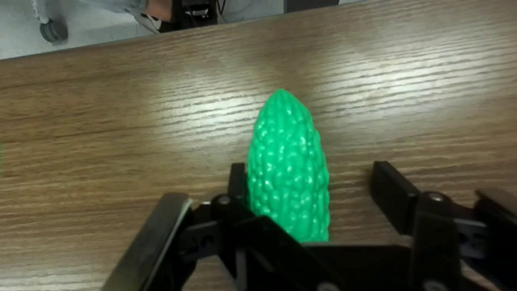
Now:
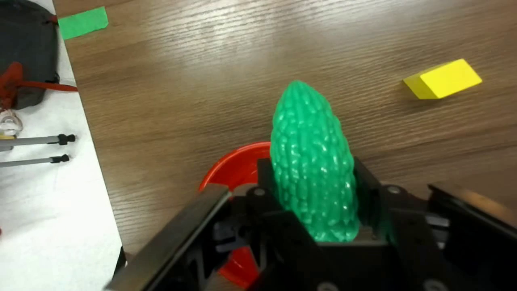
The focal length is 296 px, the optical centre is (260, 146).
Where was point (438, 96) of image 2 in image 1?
out of view
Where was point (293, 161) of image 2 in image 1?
moved
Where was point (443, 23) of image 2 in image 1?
out of view
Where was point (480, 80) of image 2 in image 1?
out of view
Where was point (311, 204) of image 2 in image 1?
moved
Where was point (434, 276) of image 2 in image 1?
on the gripper
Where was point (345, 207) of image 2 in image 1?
moved
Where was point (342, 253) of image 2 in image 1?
on the gripper
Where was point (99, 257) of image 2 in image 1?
out of view
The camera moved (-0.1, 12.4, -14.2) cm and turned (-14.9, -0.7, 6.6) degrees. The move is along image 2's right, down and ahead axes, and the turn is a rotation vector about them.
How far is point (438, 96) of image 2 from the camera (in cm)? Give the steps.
Match in image 1: out of view, so can't triangulate
Estimated depth: about 28.0 cm
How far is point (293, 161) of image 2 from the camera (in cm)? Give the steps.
Match in image 1: it moved, so can't triangulate
Estimated depth: about 15.0 cm
